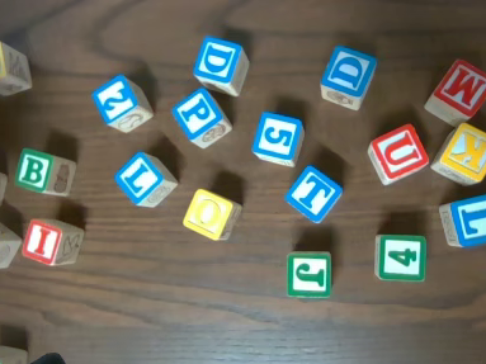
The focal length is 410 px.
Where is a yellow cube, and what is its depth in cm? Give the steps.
Position in the image: (213, 213)
Edge pixels: (189, 206), (233, 225)
Size in pixels = sqrt((233 - 189)^2 + (225 - 206)^2) = 48 px
True size: about 3.5 cm
Depth = focal length * true size / size in pixels = 410 * 3.5 / 48 = 29.9 cm
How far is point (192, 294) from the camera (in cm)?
33.2
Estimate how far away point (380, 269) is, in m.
0.28
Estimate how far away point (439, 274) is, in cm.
30.2
